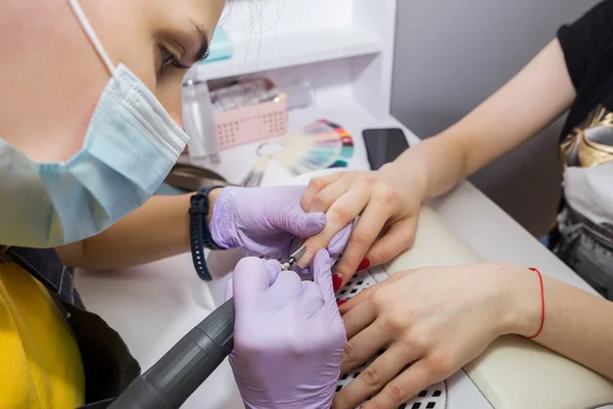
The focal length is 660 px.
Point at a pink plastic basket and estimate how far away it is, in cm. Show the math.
Location: (251, 123)
Endpoints: (217, 134), (286, 111)
Apparent span = sqrt((286 - 217)^2 + (134 - 111)^2) = 73 px
Physical span ≈ 12.0 cm
Depth = focal length * physical span / apparent span = 660 * 12.0 / 73 = 108.5 cm
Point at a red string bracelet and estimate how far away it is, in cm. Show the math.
Location: (541, 305)
Endpoints: (537, 335), (539, 271)
Apparent span = sqrt((539 - 537)^2 + (335 - 271)^2) = 64 px
Physical span ≈ 6.6 cm
Depth = focal length * physical span / apparent span = 660 * 6.6 / 64 = 68.1 cm
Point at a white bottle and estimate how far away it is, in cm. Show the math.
Location: (199, 123)
Endpoints: (192, 80), (206, 165)
Apparent span = sqrt((206 - 192)^2 + (165 - 80)^2) = 86 px
Physical span ≈ 13.5 cm
Depth = focal length * physical span / apparent span = 660 * 13.5 / 86 = 103.6 cm
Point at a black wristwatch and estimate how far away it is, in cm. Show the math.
Location: (200, 231)
Endpoints: (200, 189), (201, 278)
Apparent span = sqrt((201 - 200)^2 + (278 - 189)^2) = 89 px
Physical span ≈ 11.3 cm
Depth = focal length * physical span / apparent span = 660 * 11.3 / 89 = 83.8 cm
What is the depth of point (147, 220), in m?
0.851
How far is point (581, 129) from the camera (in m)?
0.917
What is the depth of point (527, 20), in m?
1.226
